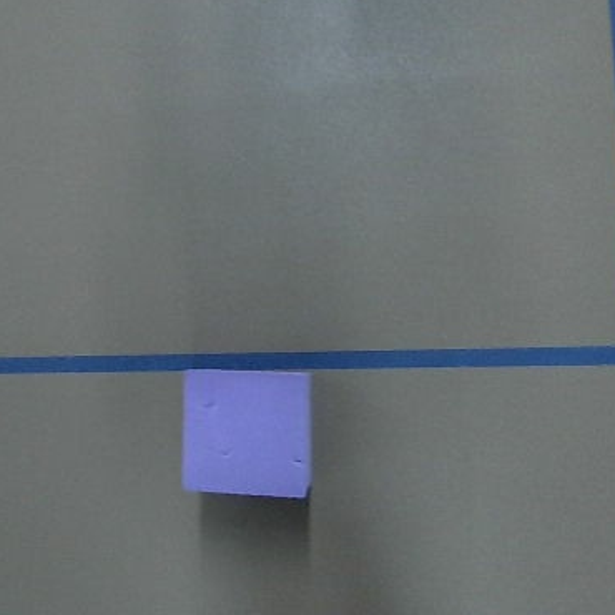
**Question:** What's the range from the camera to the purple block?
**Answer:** About 0.393 metres

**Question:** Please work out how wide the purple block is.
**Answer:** About 0.065 metres

